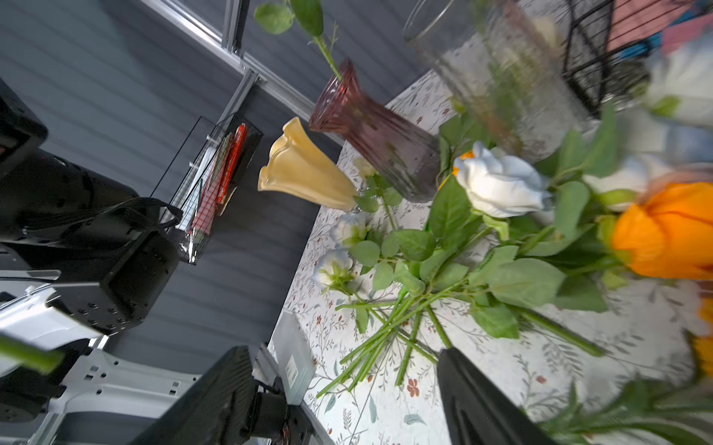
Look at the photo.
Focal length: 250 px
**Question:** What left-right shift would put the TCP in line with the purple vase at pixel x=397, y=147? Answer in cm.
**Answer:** right: 7.0

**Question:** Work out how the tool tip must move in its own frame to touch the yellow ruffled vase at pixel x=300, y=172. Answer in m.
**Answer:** left: 0.086, down: 0.047, forward: 0.381

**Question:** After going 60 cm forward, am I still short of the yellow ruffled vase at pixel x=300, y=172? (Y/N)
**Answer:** N

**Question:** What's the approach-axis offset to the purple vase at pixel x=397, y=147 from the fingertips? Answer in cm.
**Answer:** 29.9

